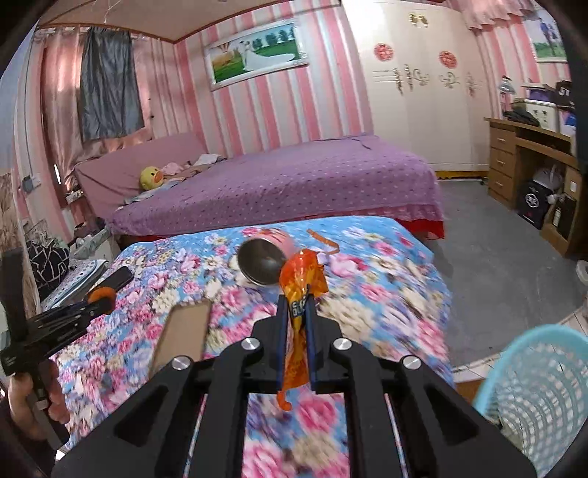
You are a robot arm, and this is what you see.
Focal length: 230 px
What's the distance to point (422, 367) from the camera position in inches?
about 2.2 inches
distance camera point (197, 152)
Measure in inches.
about 105.3 inches
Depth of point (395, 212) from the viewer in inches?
about 36.6 inches
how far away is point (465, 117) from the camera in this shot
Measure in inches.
about 64.4 inches
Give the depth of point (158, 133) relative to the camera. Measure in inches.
about 82.6 inches
